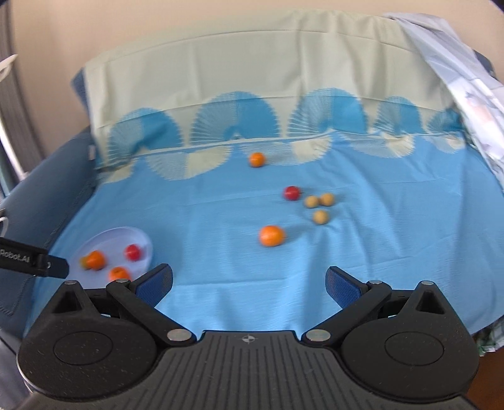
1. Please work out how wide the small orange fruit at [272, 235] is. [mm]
The small orange fruit at [272, 235]: about 43 mm.
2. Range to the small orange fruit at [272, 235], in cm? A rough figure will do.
38 cm or so.
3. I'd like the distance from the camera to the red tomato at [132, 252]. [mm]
Roughly 385 mm.
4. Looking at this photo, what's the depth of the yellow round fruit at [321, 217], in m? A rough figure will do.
The camera is 0.41 m from the yellow round fruit at [321, 217].
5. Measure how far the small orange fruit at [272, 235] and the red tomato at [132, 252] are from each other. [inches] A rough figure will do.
roughly 10 in
